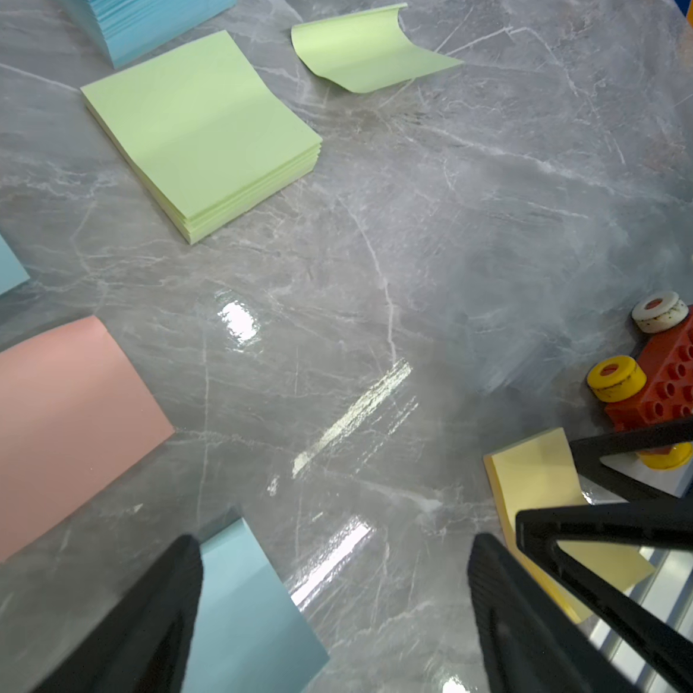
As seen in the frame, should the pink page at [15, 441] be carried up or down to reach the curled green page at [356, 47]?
up
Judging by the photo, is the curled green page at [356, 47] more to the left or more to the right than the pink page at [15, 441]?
right
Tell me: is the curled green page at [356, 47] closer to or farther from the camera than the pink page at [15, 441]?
farther
